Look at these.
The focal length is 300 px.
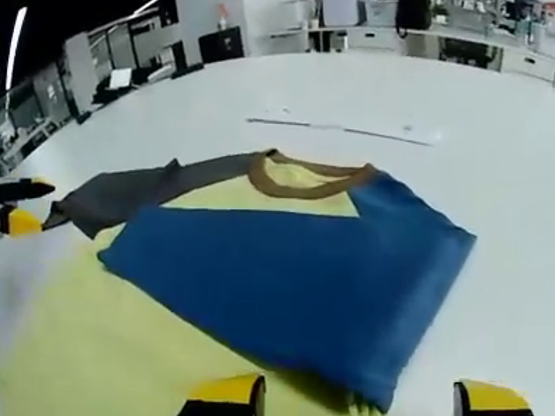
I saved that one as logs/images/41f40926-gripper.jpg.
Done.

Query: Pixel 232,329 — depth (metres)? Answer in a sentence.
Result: Measured from the camera, pixel 232,329 is 0.178m away.
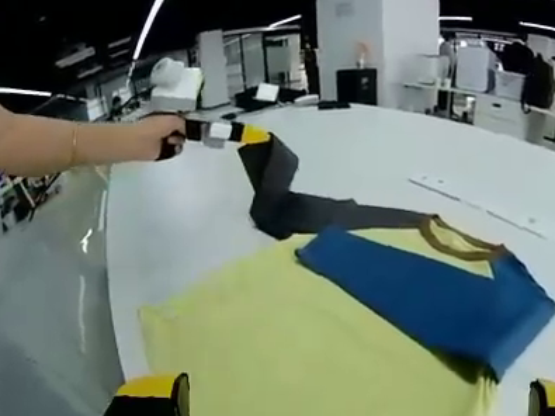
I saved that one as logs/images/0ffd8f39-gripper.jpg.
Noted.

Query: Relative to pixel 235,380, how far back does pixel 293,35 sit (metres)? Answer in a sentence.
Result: In this image, pixel 293,35 is behind pixel 235,380 by roughly 4.923m.
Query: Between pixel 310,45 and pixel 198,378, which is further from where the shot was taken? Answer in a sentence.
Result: Looking at pixel 198,378 and pixel 310,45, the one further back is pixel 310,45.
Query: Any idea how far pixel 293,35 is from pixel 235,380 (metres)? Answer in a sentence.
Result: Pixel 293,35 and pixel 235,380 are 6.069m apart.
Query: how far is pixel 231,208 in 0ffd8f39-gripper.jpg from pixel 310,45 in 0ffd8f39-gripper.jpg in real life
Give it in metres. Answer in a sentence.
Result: The distance from pixel 310,45 in 0ffd8f39-gripper.jpg to pixel 231,208 in 0ffd8f39-gripper.jpg is 3.868m.
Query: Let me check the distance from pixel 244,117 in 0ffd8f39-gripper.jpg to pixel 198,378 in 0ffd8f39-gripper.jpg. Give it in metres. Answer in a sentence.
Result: Between pixel 244,117 in 0ffd8f39-gripper.jpg and pixel 198,378 in 0ffd8f39-gripper.jpg, the distance is 1.356m.
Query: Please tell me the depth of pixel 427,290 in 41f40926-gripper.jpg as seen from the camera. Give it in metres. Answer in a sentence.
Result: Pixel 427,290 in 41f40926-gripper.jpg sits 0.162m from the camera.
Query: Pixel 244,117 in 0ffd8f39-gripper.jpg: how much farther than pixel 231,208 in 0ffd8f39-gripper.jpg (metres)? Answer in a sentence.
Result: The depth of pixel 244,117 in 0ffd8f39-gripper.jpg exceeds that of pixel 231,208 in 0ffd8f39-gripper.jpg by 0.896m.
